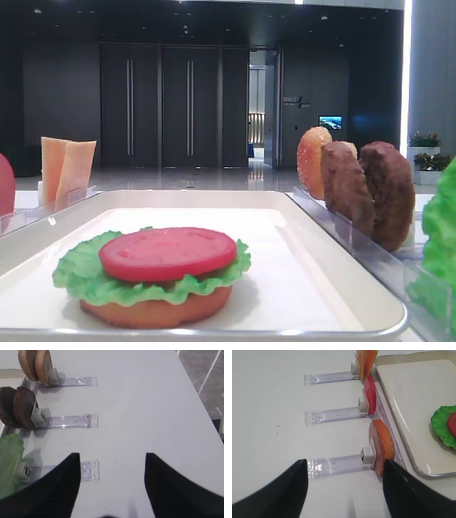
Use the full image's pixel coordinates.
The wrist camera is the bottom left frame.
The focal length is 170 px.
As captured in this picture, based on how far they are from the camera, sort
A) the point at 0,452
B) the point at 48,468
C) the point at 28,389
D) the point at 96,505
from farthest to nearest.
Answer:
the point at 28,389 → the point at 48,468 → the point at 96,505 → the point at 0,452

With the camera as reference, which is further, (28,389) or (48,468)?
(28,389)

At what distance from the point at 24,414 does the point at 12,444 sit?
0.238 ft

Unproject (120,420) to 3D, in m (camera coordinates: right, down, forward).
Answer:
(0.019, -0.019, 0.412)

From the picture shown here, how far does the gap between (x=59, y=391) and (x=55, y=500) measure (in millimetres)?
443

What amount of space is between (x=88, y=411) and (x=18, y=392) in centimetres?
15.9

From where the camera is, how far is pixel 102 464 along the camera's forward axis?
13.55 inches

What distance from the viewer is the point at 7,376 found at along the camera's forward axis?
0.509m

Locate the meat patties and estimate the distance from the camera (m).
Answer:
(18, 407), 0.322 m

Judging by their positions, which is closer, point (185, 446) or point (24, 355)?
point (185, 446)

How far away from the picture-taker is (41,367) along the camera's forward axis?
1.357ft

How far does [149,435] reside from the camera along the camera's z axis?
0.385 metres

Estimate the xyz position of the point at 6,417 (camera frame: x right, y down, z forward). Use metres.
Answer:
(-0.206, -0.022, 0.332)

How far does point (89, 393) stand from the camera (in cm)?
47.1

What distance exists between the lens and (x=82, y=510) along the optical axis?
0.295m

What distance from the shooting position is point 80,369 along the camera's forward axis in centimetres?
53.3

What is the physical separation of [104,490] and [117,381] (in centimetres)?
31.2

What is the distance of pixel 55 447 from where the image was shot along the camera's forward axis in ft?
1.214
